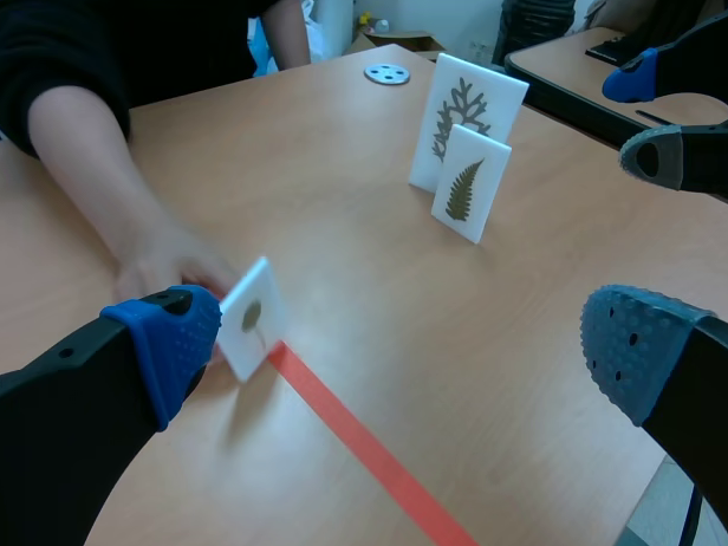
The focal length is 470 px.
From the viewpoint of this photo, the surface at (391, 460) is 0.315 m away.
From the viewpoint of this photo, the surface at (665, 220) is 0.556 m away.
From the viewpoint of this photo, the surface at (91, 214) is 0.383 m away.
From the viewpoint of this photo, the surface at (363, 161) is 0.569 m away.
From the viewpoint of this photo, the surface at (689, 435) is 0.080 m away.
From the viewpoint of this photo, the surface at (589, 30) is 1.034 m away.
